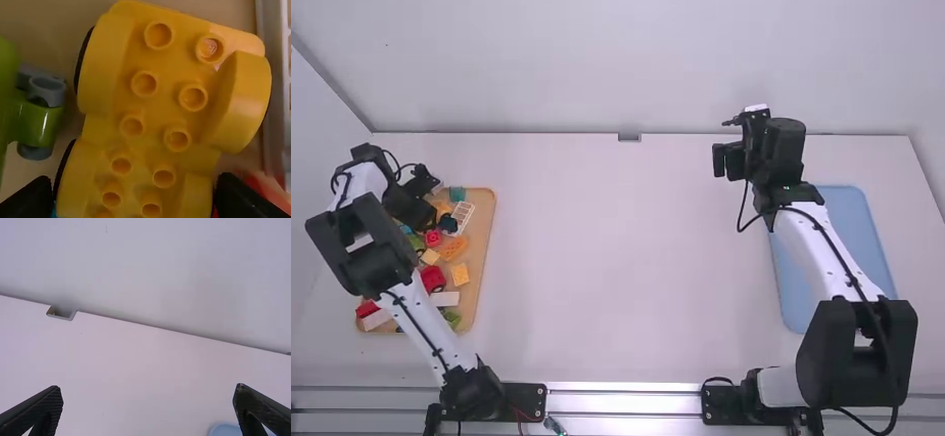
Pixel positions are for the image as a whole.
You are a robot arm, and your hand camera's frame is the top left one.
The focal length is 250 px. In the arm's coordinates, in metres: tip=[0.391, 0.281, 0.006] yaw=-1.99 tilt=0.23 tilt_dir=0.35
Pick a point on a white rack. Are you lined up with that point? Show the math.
White rack: pixel (273, 57)
Spot straight below the gripper: (134, 188)
Gap right in the picture ≈ 0.049 m
Gap up in the picture ≈ 0.048 m
Picture right, in the arm's axes = (cos(yaw), sin(yaw)) = (cos(-1.99), sin(-1.99)) = (-0.407, -0.913)
Picture up, in the arm's axes = (-sin(yaw), cos(yaw)) = (0.913, -0.407)
Move = gap right * picture right + gap up * picture up = 0.049 * (-0.407, -0.913) + 0.048 * (0.913, -0.407) = (0.024, -0.064) m
Target = tip + move = (0.391, 0.281) + (0.024, -0.064) = (0.415, 0.217) m
Length of the move = sqrt(0.024^2 + (-0.064)^2) = 0.068 m
Lined up (within 0.02 m)? 0.068 >= 0.02, so no
